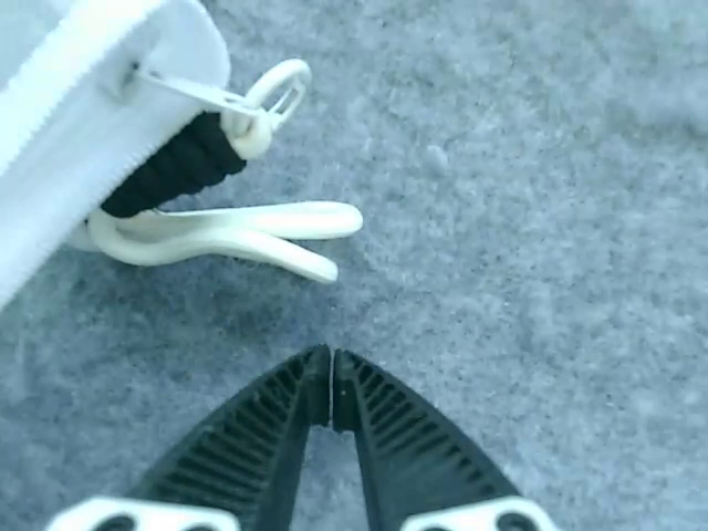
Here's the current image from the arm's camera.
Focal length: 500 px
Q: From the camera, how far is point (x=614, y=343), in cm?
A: It's roughly 14 centimeters from the lens.
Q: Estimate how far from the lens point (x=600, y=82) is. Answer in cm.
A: Roughly 15 centimeters.
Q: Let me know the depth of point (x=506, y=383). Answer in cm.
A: Close to 13 centimeters.
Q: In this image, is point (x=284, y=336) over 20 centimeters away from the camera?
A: No
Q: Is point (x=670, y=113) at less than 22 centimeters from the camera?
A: Yes
